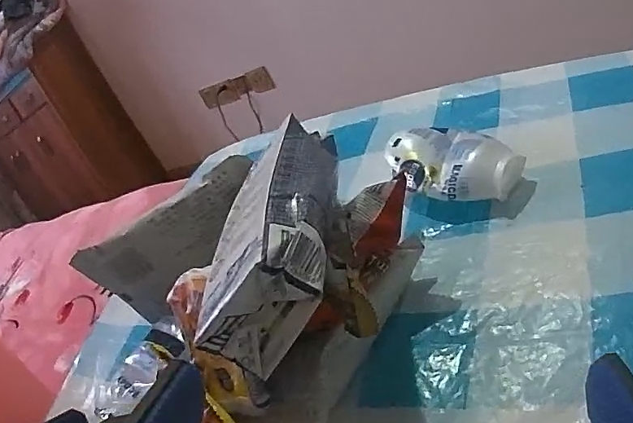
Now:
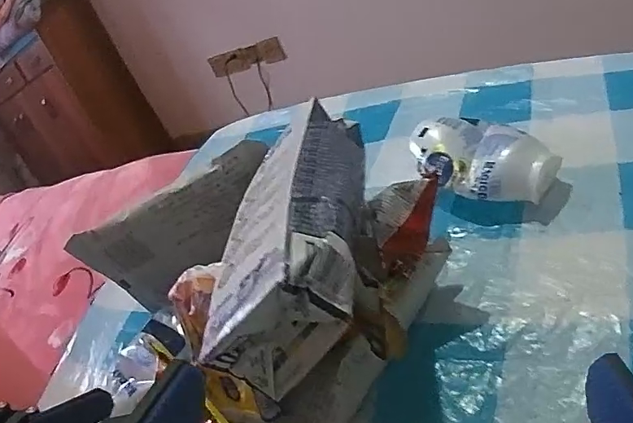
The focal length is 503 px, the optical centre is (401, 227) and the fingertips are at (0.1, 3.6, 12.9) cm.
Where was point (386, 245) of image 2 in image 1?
[360, 241]
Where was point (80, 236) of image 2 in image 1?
[84, 252]
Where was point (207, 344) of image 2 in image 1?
[199, 329]
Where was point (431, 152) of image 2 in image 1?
[404, 160]
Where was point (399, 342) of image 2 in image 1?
[371, 321]
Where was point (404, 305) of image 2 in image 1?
[380, 295]
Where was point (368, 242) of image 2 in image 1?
[342, 236]
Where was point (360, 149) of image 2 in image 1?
[334, 157]
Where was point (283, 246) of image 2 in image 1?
[262, 235]
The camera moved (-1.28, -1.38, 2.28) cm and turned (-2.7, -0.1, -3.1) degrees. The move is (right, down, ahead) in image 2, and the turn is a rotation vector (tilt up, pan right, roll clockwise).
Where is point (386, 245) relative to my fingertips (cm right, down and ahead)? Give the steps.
Match in image 1: (360, 241)
Lens distortion: small
Corrected for the turn = (360, 241) rotated by (2.7, 0.1, 3.1) degrees = (361, 215)
Parallax in y = 215 - 245 = -30 px
Pixels from centre = 215 - 227 = -12 px
Depth = (focal length * move down - pixels from centre * move ahead) / parallax = (503 * (-1.38) - (-12) * 2.28) / (-30) = (-694.14 - (-27.36)) / (-30) = -666.78 / (-30) = 22.2 cm
Right of the camera = (x - centre x) * depth / focal length = (386 - 401) * 22.2 / 503 = -0.7 cm
Down from the camera = (y - centre y) * depth / focal length = (245 - 227) * 22.2 / 503 = 0.8 cm
From the fingertips = (right, down, depth) - fingertips = (-0.7, 0.8, 22.2) - (0.1, 3.6, 12.9) = (-0.8, -2.8, 9.3) cm
Between the fingers? no
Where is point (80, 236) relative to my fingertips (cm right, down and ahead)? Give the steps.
Match in image 1: (84, 252)
Lens distortion: large, but it mostly cancels out here
Corrected for the turn = (84, 252) rotated by (2.7, 0.1, 3.1) degrees = (85, 211)
Parallax in y = 211 - 236 = -25 px
Pixels from centre = 211 - 227 = -16 px
Depth = (focal length * move down - pixels from centre * move ahead) / parallax = (503 * (-1.38) - (-16) * 2.28) / (-25) = (-694.14 - (-36.48)) / (-25) = -657.66 / (-25) = 26.3 cm
Right of the camera: about -19.7 cm
Down from the camera: about 0.6 cm
From the fingertips = (right, down, depth) - fingertips = (-19.7, 0.6, 26.3) - (0.1, 3.6, 12.9) = (-19.8, -3.0, 13.4) cm
Between the fingers? no
